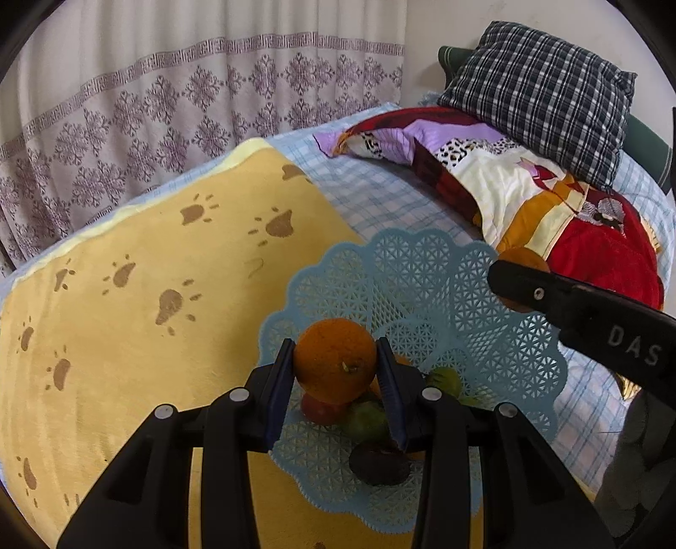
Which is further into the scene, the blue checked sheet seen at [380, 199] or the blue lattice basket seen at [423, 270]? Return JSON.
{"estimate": "blue checked sheet"}
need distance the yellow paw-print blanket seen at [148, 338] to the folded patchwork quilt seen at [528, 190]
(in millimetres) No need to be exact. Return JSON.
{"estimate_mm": 489}
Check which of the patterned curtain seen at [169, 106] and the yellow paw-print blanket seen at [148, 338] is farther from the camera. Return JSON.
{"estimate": "patterned curtain"}
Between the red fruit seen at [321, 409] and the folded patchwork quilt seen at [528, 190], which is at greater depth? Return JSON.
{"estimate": "folded patchwork quilt"}
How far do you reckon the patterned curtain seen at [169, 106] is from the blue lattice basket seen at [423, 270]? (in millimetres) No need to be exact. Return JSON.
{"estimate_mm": 727}
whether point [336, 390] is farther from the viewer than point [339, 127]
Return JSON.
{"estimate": false}
